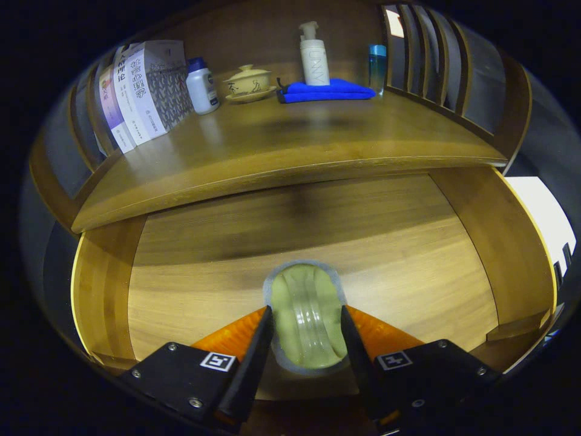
Out of the point at (322, 172) and the point at (212, 145), closest to the camera is the point at (322, 172).
The distance from the camera to the point at (459, 194) is 19.8 centimetres.
Subtracting the depth of the point at (178, 155) from that of the point at (457, 191) gives 3.1 centimetres.
From where the picture was taken, the point at (219, 314) is about 17.5 centimetres away.
